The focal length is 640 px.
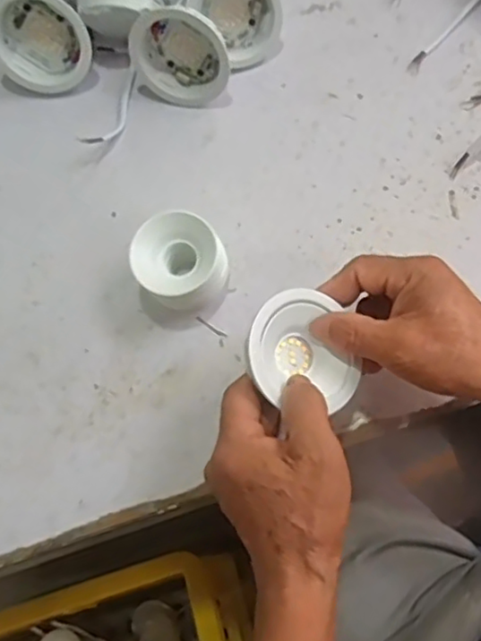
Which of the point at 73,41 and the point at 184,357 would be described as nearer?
the point at 184,357

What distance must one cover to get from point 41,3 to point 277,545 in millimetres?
417

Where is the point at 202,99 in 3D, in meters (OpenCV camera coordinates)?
(-0.026, -0.169, 0.504)

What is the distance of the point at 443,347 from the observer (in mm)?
330

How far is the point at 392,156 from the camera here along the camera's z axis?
18.57 inches

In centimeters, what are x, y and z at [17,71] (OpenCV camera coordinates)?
(-16.4, -18.8, 51.7)

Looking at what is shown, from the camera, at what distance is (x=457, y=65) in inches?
19.16

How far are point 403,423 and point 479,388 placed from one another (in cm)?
8.9

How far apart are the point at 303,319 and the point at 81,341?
17.4cm

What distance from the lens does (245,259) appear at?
0.465 metres

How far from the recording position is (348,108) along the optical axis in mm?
489

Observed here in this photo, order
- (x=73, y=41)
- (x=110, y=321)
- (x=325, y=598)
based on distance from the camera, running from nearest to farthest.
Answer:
(x=325, y=598) → (x=110, y=321) → (x=73, y=41)

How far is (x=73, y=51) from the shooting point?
1.695 feet

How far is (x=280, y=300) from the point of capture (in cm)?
35.9

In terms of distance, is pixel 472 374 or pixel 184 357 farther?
pixel 184 357

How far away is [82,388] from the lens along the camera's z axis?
454 millimetres

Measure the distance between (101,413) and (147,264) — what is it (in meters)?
0.106

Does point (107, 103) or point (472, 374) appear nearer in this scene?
point (472, 374)

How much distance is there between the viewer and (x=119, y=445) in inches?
17.25

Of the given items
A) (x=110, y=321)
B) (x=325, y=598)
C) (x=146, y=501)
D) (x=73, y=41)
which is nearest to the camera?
(x=325, y=598)

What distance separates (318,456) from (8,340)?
258 millimetres

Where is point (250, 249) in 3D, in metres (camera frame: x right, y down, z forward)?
(0.009, -0.051, 0.467)

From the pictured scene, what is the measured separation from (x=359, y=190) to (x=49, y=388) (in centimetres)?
25.7
